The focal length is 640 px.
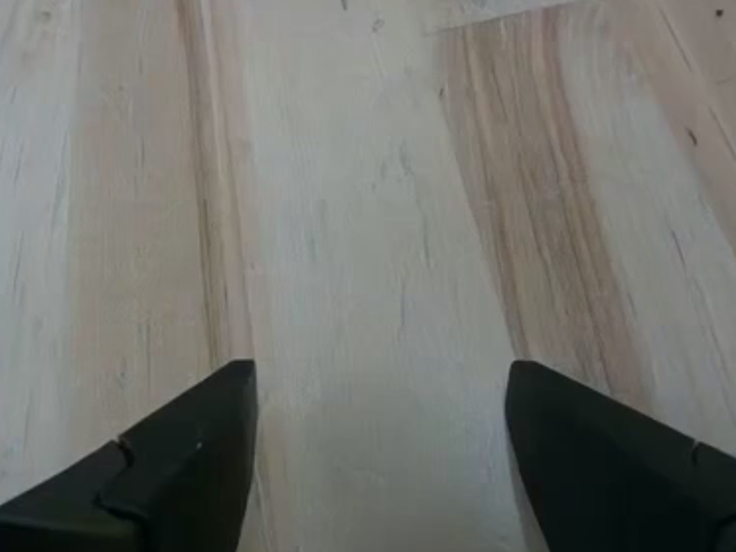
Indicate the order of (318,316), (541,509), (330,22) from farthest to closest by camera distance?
(330,22), (318,316), (541,509)

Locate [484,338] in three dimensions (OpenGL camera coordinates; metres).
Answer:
(0.021, -0.011, -0.118)

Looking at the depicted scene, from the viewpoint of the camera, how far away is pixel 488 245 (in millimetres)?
126

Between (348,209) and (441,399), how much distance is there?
0.044m

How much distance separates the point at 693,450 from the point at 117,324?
103 mm

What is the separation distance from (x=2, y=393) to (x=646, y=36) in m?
0.156

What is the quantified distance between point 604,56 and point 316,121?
6.5 cm

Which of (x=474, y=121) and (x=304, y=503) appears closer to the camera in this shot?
(x=304, y=503)

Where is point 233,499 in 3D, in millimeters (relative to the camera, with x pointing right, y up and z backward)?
(-19, -31, -88)

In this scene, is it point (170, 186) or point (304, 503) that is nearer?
point (304, 503)

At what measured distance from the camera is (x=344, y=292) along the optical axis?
0.409 ft

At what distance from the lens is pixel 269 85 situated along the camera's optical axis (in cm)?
15.1

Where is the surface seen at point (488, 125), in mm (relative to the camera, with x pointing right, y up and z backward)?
(26, 32, -139)

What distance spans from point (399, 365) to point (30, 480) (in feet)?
0.235

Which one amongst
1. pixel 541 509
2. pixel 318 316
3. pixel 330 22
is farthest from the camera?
pixel 330 22

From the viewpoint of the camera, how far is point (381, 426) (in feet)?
0.369

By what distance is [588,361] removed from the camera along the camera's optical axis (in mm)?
114

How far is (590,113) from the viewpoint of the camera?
0.451 ft

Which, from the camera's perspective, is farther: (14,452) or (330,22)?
(330,22)

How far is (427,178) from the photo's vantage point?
13.4cm

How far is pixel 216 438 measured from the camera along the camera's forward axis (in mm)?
78

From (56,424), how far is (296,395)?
47mm

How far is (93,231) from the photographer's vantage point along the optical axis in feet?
0.450
